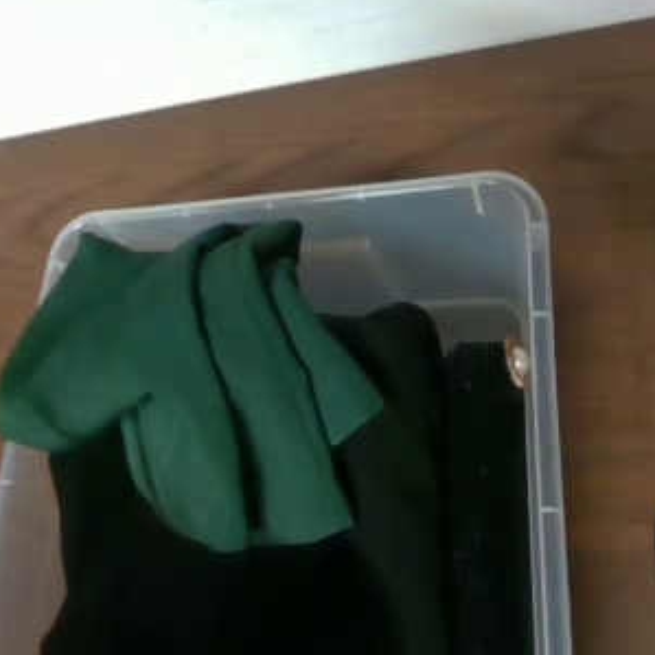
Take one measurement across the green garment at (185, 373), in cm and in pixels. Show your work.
Real size ≈ 13.7 cm
Edges: (175, 249), (199, 542)
Size in the image = √((199 - 175)² + (542 - 249)²) = 294 px
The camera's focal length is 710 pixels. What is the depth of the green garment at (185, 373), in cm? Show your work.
Depth = focal length × real size / size in the image = 710 × 13.7 / 294 = 33.1 cm
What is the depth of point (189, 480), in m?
0.309
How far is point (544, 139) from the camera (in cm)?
48.6
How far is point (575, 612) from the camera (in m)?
0.371
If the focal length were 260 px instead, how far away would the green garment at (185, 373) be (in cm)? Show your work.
Depth = focal length × real size / size in the image = 260 × 13.7 / 294 = 12.1 cm
